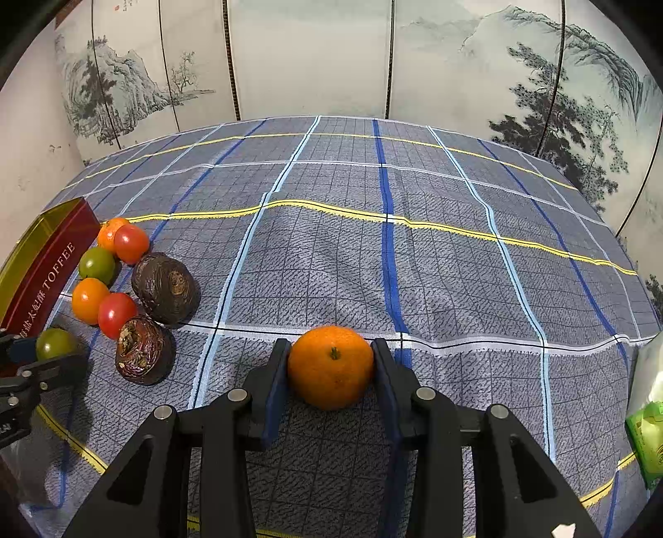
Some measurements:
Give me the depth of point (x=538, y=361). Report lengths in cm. Roughly 11.3 centimetres from the viewpoint.
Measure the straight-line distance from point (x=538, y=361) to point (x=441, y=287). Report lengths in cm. 8.4 centimetres
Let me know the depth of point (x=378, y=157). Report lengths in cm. 27.9 centimetres, roughly.
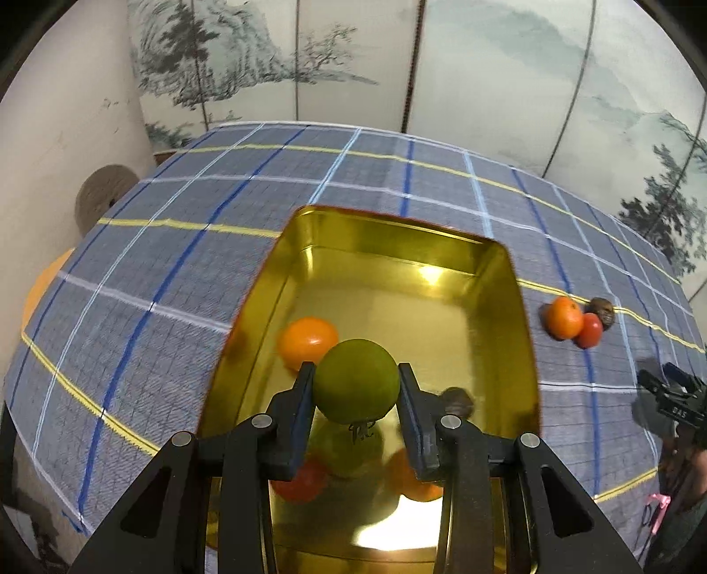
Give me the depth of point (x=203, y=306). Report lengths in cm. Roughly 20.1 centimetres from the viewpoint.
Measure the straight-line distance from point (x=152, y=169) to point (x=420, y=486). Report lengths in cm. 191.0 centimetres
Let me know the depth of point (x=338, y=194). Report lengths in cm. 30.4 centimetres, roughly.
